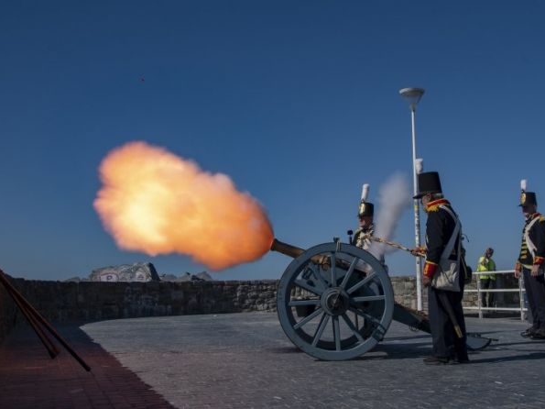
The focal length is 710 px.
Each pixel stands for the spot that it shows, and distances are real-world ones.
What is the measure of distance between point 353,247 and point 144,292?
41.1 feet

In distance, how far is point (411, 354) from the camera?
327 inches

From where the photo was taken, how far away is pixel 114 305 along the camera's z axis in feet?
62.0

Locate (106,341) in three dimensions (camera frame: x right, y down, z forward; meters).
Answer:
(-2.52, 2.09, 10.83)

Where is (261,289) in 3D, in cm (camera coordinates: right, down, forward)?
(-32, 249, 2095)

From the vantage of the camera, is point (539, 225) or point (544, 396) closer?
point (544, 396)

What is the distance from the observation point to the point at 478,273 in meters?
15.7

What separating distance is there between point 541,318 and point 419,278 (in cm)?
702

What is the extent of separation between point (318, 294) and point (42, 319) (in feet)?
9.70

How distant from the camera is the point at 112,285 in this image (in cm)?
1892

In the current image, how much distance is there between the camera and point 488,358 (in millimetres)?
7763

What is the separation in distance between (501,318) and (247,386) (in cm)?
1077

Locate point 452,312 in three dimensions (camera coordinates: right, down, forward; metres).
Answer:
(1.85, 1.10, 7.34)

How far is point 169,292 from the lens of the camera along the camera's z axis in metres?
19.8

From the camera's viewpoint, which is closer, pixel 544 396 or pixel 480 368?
pixel 544 396

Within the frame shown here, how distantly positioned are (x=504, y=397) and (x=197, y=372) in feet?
9.69

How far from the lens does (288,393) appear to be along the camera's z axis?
18.3 ft

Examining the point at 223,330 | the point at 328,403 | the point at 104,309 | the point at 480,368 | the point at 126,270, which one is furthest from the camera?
the point at 126,270

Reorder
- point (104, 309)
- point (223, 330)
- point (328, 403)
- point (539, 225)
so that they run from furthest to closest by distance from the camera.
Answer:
point (104, 309) → point (223, 330) → point (539, 225) → point (328, 403)

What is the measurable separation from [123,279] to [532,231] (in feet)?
62.2

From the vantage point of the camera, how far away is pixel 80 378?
6.72 metres

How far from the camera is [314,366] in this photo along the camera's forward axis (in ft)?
23.8

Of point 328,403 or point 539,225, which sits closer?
point 328,403
